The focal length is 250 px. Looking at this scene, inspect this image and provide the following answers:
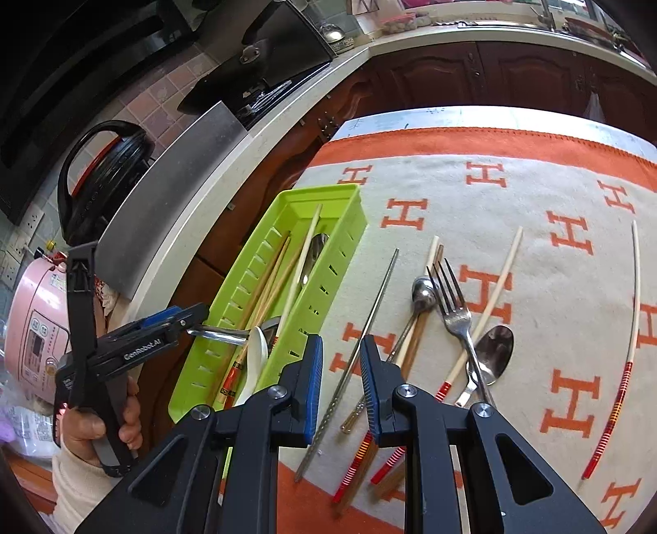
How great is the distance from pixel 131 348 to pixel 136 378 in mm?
173

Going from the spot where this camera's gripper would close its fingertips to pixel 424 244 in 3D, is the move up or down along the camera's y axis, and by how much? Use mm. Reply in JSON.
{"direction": "up", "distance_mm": 72}

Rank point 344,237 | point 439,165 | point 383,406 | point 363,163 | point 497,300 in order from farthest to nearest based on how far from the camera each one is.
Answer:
point 363,163
point 439,165
point 344,237
point 497,300
point 383,406

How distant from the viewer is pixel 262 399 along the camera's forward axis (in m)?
0.075

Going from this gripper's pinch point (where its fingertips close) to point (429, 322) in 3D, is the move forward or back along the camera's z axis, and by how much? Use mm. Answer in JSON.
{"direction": "forward", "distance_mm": 58}

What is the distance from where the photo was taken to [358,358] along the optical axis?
0.654 feet

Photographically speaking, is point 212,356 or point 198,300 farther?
point 198,300

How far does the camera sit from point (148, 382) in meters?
0.272

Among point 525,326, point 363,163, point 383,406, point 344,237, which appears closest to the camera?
point 383,406

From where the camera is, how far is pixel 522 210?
0.191 meters

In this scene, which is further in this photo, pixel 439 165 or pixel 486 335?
pixel 439 165

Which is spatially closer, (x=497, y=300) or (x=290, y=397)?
(x=290, y=397)

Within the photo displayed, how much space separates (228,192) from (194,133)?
133 millimetres

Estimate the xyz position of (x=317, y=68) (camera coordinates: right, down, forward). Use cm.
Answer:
(-6.7, -61.8, 53.3)

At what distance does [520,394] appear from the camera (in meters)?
0.128

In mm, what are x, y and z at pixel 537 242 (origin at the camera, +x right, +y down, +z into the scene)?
(174, -35, 171)

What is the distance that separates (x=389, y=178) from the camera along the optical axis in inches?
11.57

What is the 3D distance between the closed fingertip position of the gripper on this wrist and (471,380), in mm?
98

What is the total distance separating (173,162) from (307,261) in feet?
0.898

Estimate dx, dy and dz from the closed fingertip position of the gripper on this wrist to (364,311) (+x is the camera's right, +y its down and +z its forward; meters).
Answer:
(0.020, -0.010, 0.089)

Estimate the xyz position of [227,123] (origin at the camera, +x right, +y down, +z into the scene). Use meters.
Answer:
(-0.200, -0.281, 0.347)

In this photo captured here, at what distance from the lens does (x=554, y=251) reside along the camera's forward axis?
0.520 ft

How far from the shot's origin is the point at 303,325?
206 millimetres

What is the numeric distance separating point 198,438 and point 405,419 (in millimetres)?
65

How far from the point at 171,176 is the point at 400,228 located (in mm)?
337

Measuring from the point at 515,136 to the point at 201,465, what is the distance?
1.364ft

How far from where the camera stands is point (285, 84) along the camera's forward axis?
55.7 centimetres
